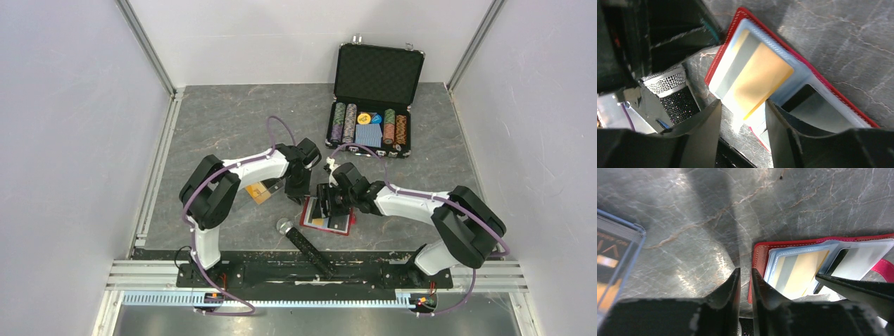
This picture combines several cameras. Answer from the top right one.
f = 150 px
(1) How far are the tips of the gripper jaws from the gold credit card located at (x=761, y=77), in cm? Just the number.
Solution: 3.1
